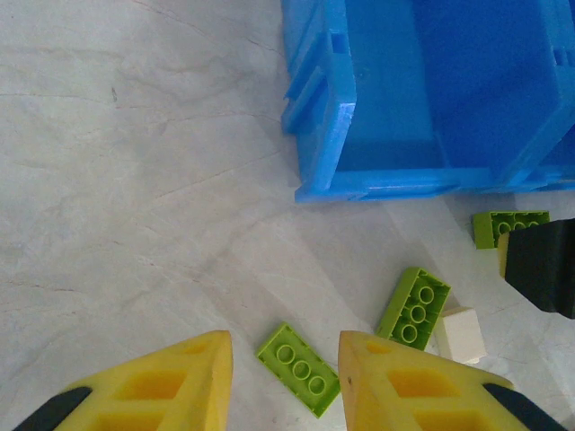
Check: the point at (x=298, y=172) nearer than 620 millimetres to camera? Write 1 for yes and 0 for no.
1
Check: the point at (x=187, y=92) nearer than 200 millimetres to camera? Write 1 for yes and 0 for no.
0
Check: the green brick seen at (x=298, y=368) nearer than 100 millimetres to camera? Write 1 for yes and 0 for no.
0
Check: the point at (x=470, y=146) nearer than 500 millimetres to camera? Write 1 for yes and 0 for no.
1
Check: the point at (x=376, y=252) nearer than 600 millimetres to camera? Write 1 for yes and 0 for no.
1
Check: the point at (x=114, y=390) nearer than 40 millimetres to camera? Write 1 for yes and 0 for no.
0
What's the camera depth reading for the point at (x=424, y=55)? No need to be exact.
323 millimetres
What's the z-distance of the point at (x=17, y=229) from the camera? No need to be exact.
227 millimetres
